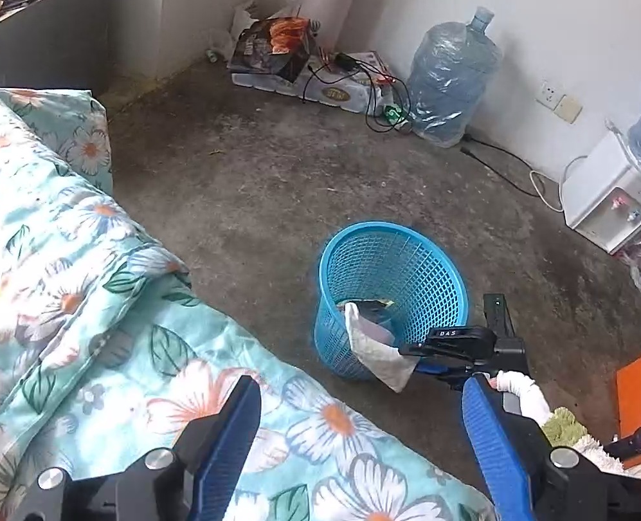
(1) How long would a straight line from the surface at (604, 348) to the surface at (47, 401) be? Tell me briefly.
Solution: Close to 50.9 inches.
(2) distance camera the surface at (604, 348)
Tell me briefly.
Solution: 37.6 inches.
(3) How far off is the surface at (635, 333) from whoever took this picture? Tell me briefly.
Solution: It's roughly 41.0 inches from the lens.
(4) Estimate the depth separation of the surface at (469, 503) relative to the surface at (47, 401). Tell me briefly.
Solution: Around 1.3 inches, I think.
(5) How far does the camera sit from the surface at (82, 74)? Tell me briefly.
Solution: Roughly 35.6 inches from the viewpoint.
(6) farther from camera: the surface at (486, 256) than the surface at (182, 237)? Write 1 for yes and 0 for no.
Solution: 1
